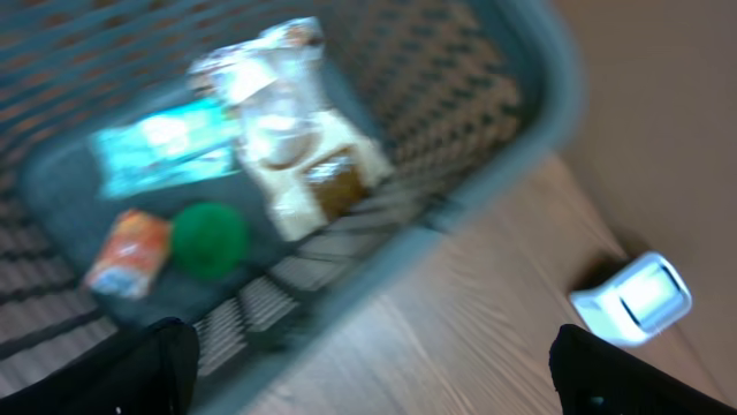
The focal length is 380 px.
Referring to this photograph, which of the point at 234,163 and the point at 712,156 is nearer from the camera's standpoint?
the point at 234,163

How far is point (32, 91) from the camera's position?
0.30 m

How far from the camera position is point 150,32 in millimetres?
326

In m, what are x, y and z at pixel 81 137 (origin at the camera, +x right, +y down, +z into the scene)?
(-0.291, -0.072, 0.373)

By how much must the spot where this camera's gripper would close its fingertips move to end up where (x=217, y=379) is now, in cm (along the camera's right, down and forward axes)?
(-7.5, 5.2, 9.0)

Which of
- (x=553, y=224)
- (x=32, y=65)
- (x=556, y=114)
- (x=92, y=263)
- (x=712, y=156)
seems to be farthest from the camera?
(x=553, y=224)

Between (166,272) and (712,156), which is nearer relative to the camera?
(166,272)

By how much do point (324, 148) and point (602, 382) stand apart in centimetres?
36.8

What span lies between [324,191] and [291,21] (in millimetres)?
196

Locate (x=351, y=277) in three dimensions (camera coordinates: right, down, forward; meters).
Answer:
(-0.010, 0.037, 0.200)

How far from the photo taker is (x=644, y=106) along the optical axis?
0.49 meters

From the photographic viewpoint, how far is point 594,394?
80 millimetres

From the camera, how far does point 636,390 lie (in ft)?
0.22

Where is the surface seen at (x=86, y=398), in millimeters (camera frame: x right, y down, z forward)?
(-48, 32, 62)

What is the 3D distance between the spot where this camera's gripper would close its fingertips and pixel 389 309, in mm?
402

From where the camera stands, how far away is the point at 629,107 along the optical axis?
51.0cm

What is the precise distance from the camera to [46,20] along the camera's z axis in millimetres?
263

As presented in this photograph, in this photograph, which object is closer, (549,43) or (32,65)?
(549,43)

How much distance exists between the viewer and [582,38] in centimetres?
51.1

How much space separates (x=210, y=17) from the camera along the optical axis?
35.5 centimetres

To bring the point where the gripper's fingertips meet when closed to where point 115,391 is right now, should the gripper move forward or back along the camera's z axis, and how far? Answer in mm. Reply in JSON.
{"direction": "back", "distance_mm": 26}

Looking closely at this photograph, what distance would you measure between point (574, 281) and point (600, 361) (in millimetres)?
587

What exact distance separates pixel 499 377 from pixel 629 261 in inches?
12.60

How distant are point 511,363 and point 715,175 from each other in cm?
36.0

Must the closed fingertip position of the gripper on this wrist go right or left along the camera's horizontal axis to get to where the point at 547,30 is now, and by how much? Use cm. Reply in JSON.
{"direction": "right", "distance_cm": 12.4}

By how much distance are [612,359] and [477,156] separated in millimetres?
228

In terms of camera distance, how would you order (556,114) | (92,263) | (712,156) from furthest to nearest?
(712,156), (92,263), (556,114)
